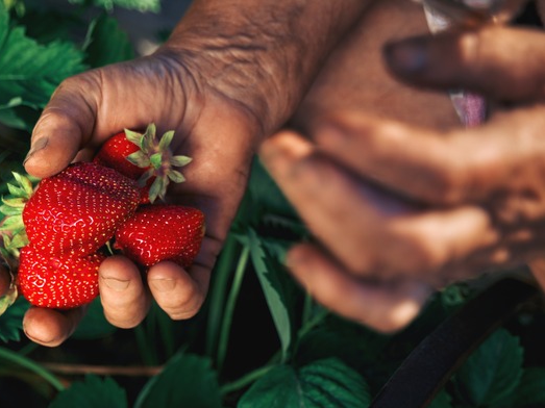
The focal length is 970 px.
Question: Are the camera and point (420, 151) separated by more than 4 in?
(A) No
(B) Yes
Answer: (B) Yes

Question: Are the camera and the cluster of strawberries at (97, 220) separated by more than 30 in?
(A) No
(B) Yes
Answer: (A) No

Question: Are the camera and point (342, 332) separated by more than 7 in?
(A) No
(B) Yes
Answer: (B) Yes

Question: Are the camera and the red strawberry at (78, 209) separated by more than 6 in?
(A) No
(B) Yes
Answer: (B) Yes

